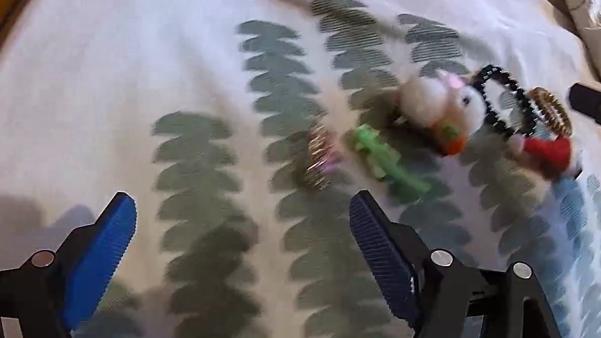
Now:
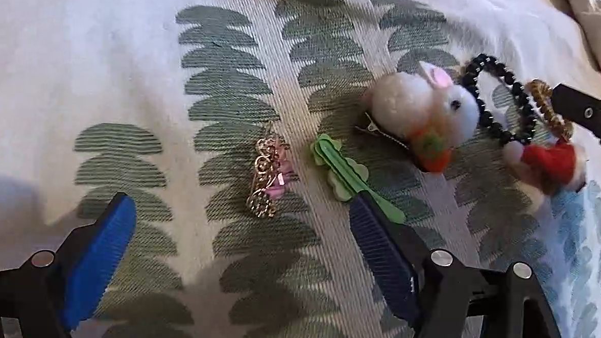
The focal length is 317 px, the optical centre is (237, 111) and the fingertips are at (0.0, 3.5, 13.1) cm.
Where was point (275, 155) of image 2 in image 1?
[325, 140]
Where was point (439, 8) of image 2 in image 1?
[454, 27]
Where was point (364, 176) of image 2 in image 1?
[396, 159]
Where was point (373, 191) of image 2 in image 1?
[402, 173]
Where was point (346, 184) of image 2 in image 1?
[381, 165]
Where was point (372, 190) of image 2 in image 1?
[401, 172]
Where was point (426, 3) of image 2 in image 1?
[443, 23]
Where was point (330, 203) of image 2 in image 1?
[368, 180]
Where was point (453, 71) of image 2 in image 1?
[465, 78]
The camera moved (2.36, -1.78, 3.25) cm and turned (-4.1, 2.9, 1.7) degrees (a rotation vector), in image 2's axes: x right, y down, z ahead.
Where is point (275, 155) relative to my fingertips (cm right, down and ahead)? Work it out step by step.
Match in image 1: (325, 140)
Lens distortion: small
Without the rotation = (325, 140) rotated by (4.1, -2.9, -1.7) degrees = (308, 115)
Shift in y = 115 − 155 = -40 px
Pixels from centre = 115 − 111 = 4 px
Depth = (focal length × move down − pixels from centre × move ahead) ÷ shift = (317 × (-1.78) − 4 × 3.25) ÷ (-40) = (-564.26 − 13) ÷ (-40) = -577.26 ÷ (-40) = 14.4 cm
Right of the camera = (x − centre x) × depth ÷ focal length = (275 − 237) × 14.4 ÷ 317 = 1.7 cm
Down from the camera = (y − centre y) × depth ÷ focal length = (155 − 111) × 14.4 ÷ 317 = 2.0 cm
Offset = (right, down, depth) − fingertips = (1.7, 2.0, 14.4) − (0.0, 3.5, 13.1) = (1.7, -1.5, 1.3) cm
If I closed now, would that point be between the fingertips? no
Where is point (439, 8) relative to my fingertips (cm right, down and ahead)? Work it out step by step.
Match in image 1: (454, 27)
Lens distortion: too large to triangulate
Depth ≈ 17.0 cm
Right of the camera ≈ 13.4 cm
Down from the camera ≈ -6.8 cm
Offset = (right, down, depth) − fingertips = (13.4, -6.8, 17.0) − (0.0, 3.5, 13.1) = (13.4, -10.3, 3.9) cm
If I closed now, would that point be between the fingertips? no
